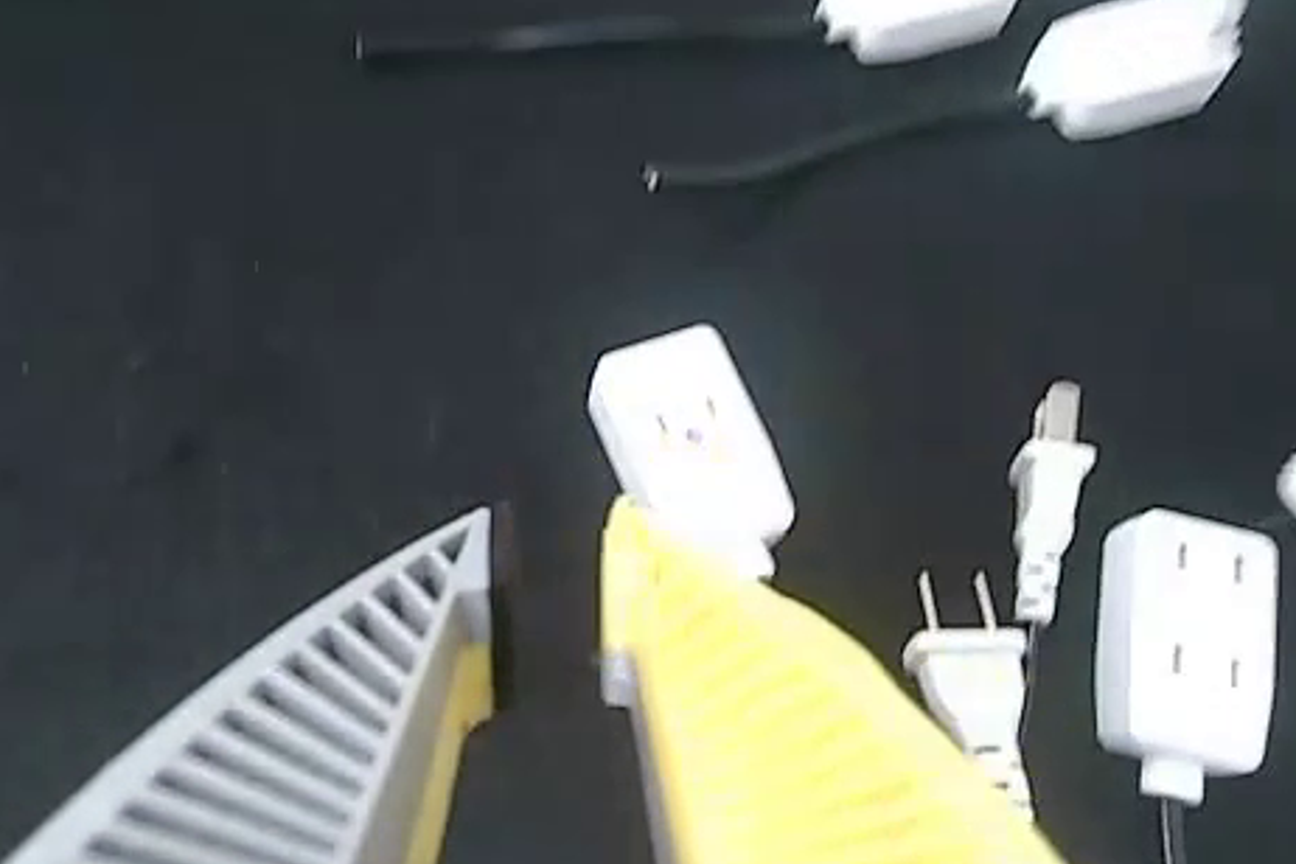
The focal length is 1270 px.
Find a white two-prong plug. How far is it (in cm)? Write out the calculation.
Position in the image: (969, 671)
Endpoints: (925, 696), (1026, 692)
Apparent span = √((1026 - 925)² + (696 - 692)²) = 101 px
True span ≈ 2.0 cm
Distance = focal length · true span / apparent span = 1270 · 2.0 / 101 = 25.1 cm
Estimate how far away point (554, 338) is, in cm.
28.4
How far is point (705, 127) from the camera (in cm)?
31.2
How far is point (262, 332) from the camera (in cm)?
27.8
